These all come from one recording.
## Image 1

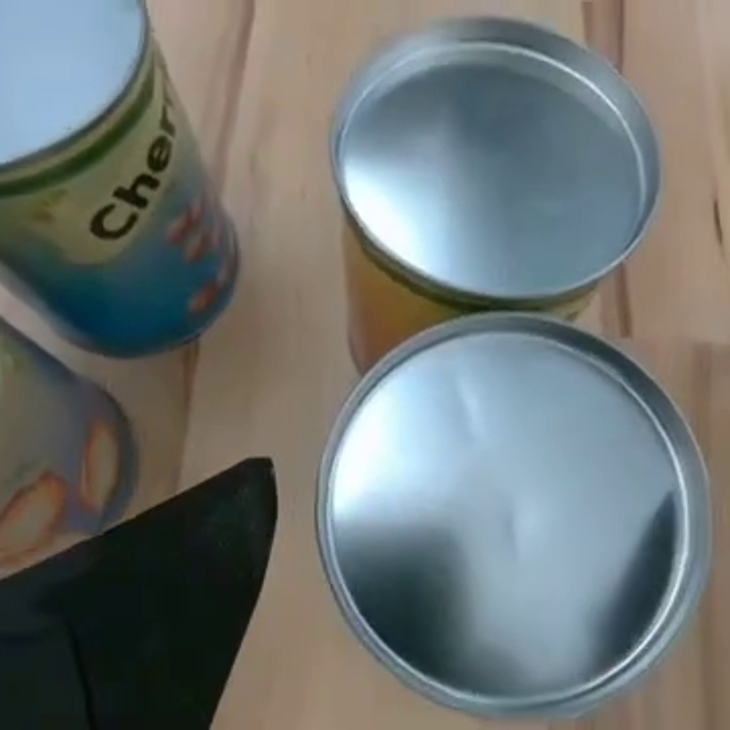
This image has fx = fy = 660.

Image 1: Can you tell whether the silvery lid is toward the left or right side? right
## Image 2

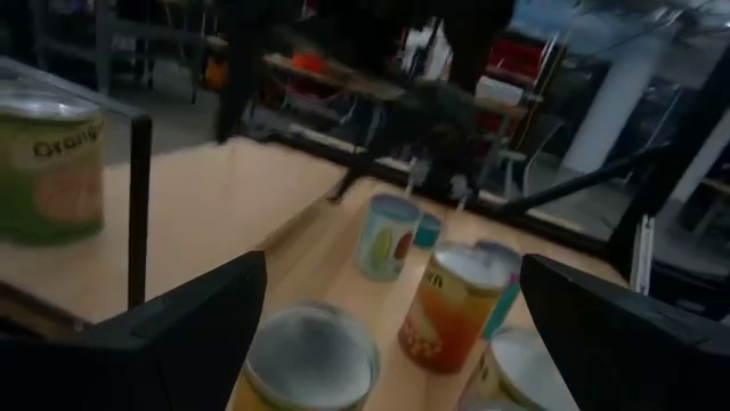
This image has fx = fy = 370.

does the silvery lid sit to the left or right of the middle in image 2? left
